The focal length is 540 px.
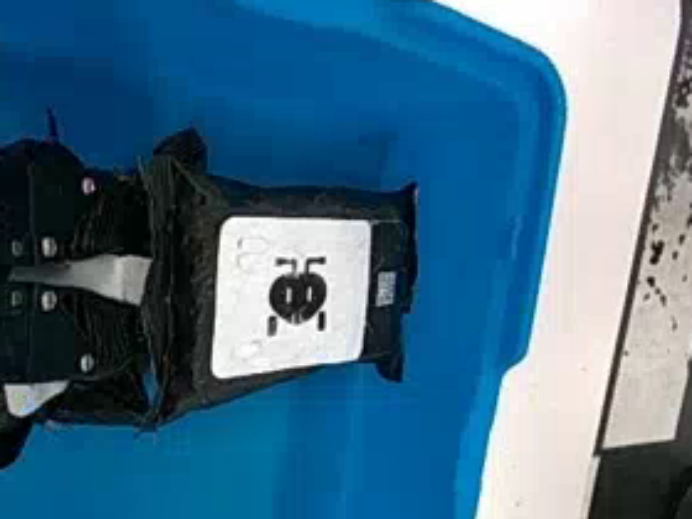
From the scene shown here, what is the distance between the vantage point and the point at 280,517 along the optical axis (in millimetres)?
265

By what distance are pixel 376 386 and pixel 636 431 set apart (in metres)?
1.87

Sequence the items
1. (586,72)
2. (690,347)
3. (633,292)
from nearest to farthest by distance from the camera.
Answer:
(586,72) < (633,292) < (690,347)

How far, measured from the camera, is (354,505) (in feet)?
0.85

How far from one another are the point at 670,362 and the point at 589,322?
5.803 feet

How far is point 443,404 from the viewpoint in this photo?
0.746ft

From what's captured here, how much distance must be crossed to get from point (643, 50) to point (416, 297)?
22.8 centimetres

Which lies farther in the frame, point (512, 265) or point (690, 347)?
point (690, 347)

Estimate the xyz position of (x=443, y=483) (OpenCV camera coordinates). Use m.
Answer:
(0.041, 0.094, 0.224)

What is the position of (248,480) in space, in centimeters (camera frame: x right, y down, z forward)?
(-4.8, 10.7, 25.4)

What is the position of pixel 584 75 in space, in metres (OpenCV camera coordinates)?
(0.135, -0.105, 0.312)

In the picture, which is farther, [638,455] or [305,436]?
[638,455]

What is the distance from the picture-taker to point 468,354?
221 mm

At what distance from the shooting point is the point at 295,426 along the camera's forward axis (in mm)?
262

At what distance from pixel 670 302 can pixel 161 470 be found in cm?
190.4

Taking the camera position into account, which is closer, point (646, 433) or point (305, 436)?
point (305, 436)

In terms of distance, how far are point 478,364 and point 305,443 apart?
0.10m

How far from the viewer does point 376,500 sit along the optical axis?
250 mm

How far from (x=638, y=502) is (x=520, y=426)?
6.325 ft

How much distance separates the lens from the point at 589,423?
0.36 meters

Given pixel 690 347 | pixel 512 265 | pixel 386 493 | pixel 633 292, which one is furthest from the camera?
pixel 690 347

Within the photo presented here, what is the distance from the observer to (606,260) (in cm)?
34.4

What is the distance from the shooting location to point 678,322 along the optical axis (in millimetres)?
1802
